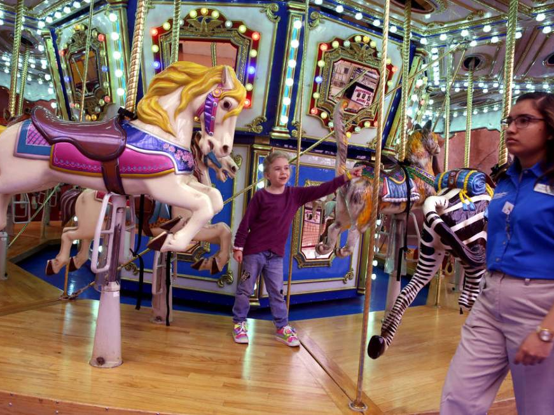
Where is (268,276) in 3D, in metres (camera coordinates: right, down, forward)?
(-0.06, 0.47, 2.74)

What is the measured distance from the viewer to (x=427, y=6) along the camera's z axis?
12.1 ft

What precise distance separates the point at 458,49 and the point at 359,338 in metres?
3.40

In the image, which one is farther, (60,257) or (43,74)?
(43,74)

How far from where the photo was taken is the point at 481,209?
2367 mm

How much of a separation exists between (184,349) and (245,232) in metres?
0.83

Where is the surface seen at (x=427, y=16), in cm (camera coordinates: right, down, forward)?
(146, -185, 392)

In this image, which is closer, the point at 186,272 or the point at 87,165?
the point at 87,165

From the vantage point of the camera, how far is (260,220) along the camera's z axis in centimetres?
269

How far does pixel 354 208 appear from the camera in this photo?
8.69 feet

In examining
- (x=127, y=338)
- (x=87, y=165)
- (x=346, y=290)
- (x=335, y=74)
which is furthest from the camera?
(x=346, y=290)

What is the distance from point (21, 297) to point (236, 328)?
6.50ft

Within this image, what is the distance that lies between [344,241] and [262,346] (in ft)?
7.55

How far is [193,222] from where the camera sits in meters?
1.99

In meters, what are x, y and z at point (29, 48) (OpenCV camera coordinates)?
(-3.78, -2.43, 6.01)

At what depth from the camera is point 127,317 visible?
3.06 m

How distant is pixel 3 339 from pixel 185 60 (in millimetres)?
2740

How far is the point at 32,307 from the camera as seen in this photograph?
10.2 feet

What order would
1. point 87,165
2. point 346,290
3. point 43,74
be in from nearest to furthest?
1. point 87,165
2. point 346,290
3. point 43,74

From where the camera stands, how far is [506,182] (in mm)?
1419

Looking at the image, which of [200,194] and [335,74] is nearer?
[200,194]

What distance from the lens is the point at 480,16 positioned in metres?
3.81

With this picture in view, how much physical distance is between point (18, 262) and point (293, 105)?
4182 millimetres
